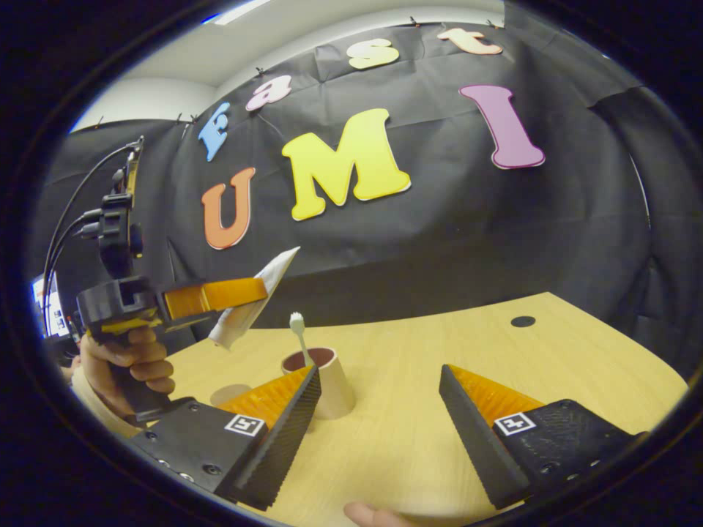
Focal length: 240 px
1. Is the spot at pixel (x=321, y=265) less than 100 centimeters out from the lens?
yes
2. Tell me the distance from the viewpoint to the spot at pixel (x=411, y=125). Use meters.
0.506 meters
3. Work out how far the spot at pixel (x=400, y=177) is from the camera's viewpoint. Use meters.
0.538 meters
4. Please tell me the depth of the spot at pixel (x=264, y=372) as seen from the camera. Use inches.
17.2 inches
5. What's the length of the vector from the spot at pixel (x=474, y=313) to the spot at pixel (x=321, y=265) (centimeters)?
42.7 centimeters
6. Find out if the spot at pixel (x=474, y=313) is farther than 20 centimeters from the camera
yes
